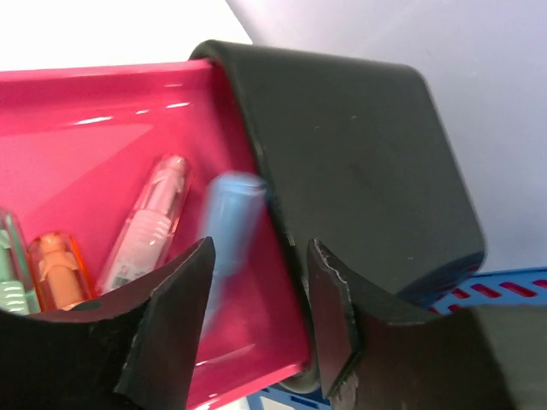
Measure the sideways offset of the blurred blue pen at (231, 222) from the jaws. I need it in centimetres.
left: 1.5 centimetres

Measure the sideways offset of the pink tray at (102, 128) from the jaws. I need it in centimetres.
left: 8.6 centimetres

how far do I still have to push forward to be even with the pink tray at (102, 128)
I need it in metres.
0.064 metres

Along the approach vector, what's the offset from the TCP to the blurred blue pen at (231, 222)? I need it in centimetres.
1.8 centimetres

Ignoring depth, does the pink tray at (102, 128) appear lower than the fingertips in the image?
no

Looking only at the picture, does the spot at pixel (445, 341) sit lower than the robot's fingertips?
yes

